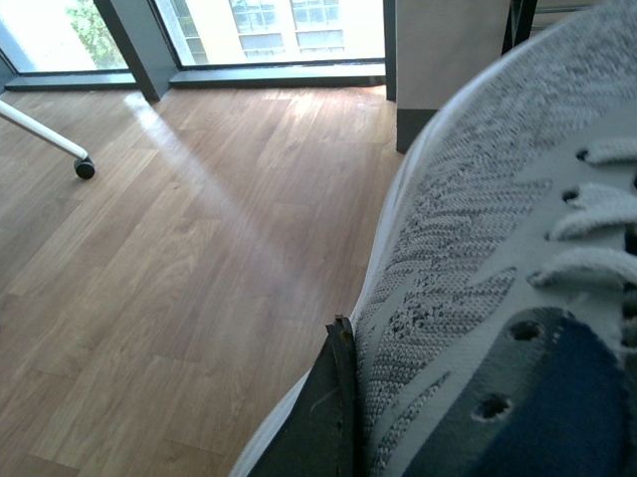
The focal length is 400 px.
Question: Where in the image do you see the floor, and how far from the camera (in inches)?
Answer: <178, 258>, 33.9 inches

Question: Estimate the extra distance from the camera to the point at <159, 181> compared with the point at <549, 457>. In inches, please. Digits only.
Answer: 40.2

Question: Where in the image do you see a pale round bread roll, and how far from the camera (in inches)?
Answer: Not in view

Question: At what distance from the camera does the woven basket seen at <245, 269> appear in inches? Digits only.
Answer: Not in the image

